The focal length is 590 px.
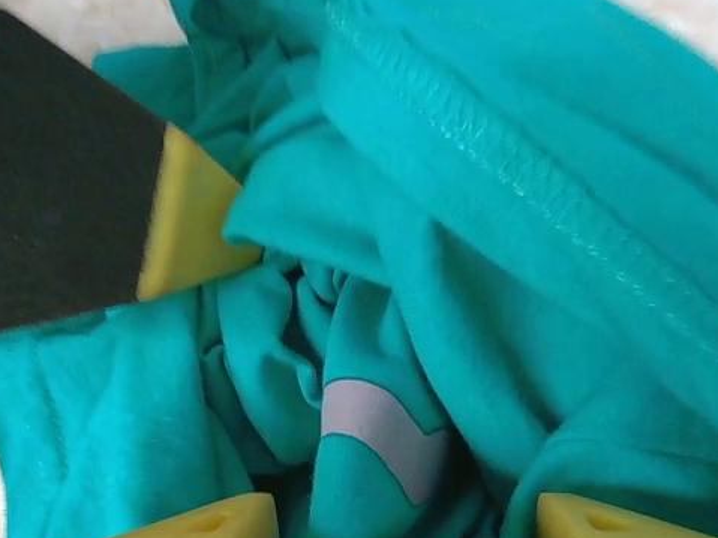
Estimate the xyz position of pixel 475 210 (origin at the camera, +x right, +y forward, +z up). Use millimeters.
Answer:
(18, 91, 9)

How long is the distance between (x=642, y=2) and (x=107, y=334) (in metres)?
0.195

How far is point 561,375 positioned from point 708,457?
24mm

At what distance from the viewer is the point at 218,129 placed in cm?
17.3

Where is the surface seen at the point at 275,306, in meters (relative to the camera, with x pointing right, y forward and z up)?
(-0.018, 0.130, -0.008)

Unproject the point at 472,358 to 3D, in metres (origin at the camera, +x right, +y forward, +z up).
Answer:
(0.018, 0.093, -0.014)

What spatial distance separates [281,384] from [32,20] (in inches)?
13.08

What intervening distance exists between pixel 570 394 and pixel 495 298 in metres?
0.019

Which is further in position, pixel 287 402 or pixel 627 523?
pixel 287 402

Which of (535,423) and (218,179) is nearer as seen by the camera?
(535,423)

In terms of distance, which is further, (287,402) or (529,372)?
(287,402)

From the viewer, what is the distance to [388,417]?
95 millimetres

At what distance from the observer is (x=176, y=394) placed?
0.409ft

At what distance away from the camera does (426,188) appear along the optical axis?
0.310 feet

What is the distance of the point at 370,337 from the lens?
0.343ft

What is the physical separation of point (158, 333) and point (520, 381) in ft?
0.266

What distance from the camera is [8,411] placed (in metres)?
0.147

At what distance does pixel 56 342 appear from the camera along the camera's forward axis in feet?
0.478

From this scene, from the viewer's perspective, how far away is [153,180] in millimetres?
117

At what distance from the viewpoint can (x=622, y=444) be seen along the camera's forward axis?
0.271 feet

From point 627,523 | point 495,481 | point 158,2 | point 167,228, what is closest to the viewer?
point 627,523

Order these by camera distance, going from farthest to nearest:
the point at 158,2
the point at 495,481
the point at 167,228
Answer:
the point at 158,2 → the point at 167,228 → the point at 495,481

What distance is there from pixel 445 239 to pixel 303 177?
36 mm
